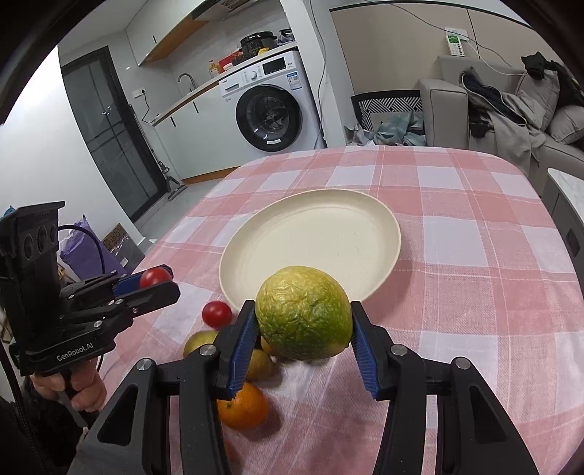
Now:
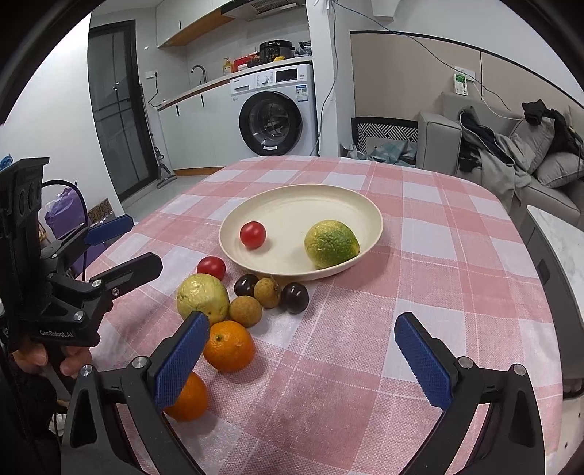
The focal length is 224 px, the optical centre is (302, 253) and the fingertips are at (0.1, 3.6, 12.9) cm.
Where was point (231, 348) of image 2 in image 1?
[241, 414]
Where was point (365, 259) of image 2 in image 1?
[384, 281]
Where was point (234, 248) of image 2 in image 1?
[240, 282]
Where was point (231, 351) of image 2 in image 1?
[242, 416]
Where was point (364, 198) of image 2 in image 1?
[374, 201]
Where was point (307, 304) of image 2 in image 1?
[320, 352]
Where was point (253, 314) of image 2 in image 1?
[262, 371]
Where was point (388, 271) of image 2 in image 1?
[411, 294]
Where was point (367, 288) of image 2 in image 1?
[388, 321]
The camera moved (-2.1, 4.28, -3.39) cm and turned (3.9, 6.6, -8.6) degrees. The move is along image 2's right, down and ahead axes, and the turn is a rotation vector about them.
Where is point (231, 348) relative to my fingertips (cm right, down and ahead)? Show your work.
In image 1: (241, 414)
Lens distortion: too large to triangulate
Depth by eye ≈ 13.8 cm
Right of the camera ≈ -4.9 cm
Down from the camera ≈ 6.5 cm
From the fingertips = (right, down, depth) - fingertips = (-4.9, 6.5, 13.8) - (0.1, 3.6, 12.9) = (-5.0, 2.9, 0.9) cm
If I closed now, would that point be between the fingertips? no
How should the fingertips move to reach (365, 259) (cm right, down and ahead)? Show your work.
In image 1: (384, 281)
Lens distortion: small
Corrected for the turn = (384, 281) rotated by (-3.9, -6.6, 8.6) degrees = (351, 305)
Parallax in y = 305 - 259 = 46 px
Pixels from centre = 305 - 253 = 52 px
Depth = (focal length * move down - pixels from centre * move ahead) / parallax = (224 * 4.28 - 52 * (-3.39)) / 46 = (958.72 - (-176.28)) / 46 = 1135 / 46 = 24.7 cm
Right of the camera = (x - centre x) * depth / focal length = (365 - 302) * 24.7 / 224 = 6.9 cm
Down from the camera = (y - centre y) * depth / focal length = (259 - 253) * 24.7 / 224 = 0.7 cm
From the fingertips = (right, down, depth) - fingertips = (6.9, 0.7, 24.7) - (0.1, 3.6, 12.9) = (6.8, -2.9, 11.8) cm
If I closed now, would that point be between the fingertips? no
